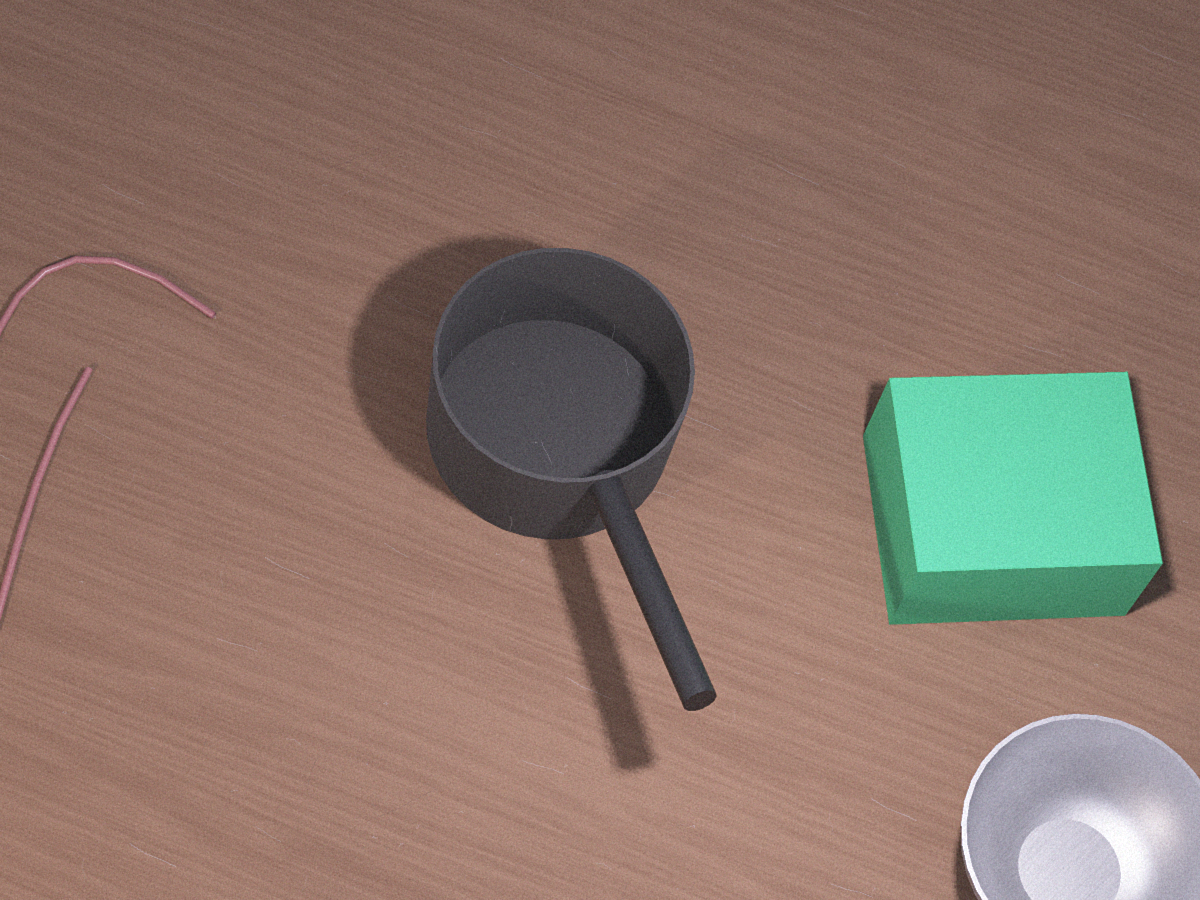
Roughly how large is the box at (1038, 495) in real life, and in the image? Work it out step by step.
True size ~ 18.2 cm
Opposite edges: (872, 502), (1149, 491)
Apparent size = sqrt((1149 - 872)**2 + (502 - 491)**2) = 277 px
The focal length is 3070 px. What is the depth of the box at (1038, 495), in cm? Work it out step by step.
Depth = focal length * true size / apparent size = 3070 * 18.2 / 277 = 201.7 cm
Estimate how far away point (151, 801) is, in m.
1.92
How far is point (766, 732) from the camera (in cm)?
198.6
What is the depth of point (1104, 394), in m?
2.02
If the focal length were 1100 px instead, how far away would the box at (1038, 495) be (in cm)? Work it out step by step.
Depth = focal length * true size / apparent size = 1100 * 18.2 / 277 = 72.3 cm
